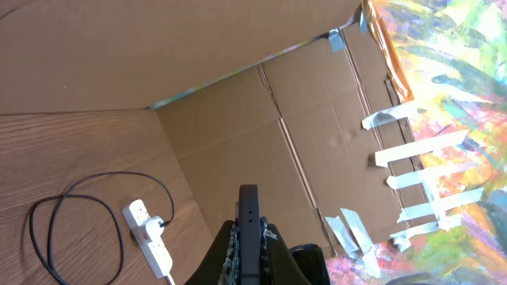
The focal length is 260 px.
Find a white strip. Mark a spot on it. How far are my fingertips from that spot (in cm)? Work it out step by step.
Where the fingertips would meet: at (251, 234), depth ≈ 9.5 cm
White strip: at (417, 147), depth ≈ 92.8 cm
Ahead = object depth - fingertip depth = 92.8 - 9.5 = 83.3 cm
Right of the fingertips ≈ 59.5 cm
Down from the fingertips ≈ -1.7 cm
Straight-line distance = sqrt(ahead^2 + right^2 + down^2) = sqrt(83.3^2 + 59.5^2 + (-1.7)^2) = 102.4 cm
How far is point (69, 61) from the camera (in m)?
0.373
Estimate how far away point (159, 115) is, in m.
1.007
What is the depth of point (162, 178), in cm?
86.6
